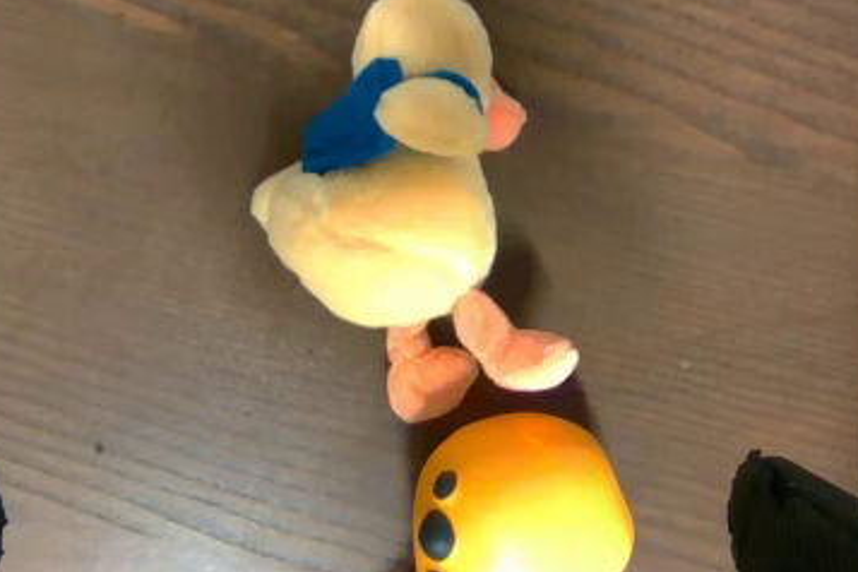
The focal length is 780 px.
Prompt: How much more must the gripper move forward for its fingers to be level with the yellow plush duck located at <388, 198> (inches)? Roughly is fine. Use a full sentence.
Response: Along the tool axis, the yellow plush duck located at <388, 198> sits beyond the tool tip by 5 in.

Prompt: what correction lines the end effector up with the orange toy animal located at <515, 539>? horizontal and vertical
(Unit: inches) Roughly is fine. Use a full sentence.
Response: Before approaching the orange toy animal located at <515, 539>, the arm must first move 2 in right and 4 in down.

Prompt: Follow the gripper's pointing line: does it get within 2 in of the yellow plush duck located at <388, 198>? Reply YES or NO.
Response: YES.

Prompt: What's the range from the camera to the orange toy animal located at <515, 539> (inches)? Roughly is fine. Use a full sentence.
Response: Relative to the camera, the orange toy animal located at <515, 539> sits at a depth of 9 in.

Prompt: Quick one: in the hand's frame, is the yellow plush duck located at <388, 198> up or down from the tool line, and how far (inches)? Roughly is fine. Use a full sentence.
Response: The up/down offset of the yellow plush duck located at <388, 198> from the tool axis, in the gripper's frame, is 1 in down.

